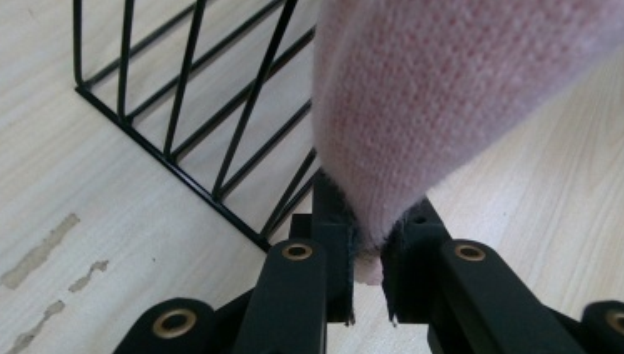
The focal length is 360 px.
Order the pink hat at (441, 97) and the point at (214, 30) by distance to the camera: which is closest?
the pink hat at (441, 97)
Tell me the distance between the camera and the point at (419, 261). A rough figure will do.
roughly 8 centimetres
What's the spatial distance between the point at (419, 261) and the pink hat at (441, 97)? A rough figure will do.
roughly 4 centimetres
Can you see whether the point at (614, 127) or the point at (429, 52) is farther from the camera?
the point at (614, 127)
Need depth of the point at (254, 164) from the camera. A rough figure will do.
roughly 20 centimetres
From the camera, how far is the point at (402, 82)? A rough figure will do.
roughly 7 centimetres
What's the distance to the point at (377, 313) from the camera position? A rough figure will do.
roughly 18 centimetres
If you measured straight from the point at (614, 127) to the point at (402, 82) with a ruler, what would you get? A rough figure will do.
roughly 27 centimetres
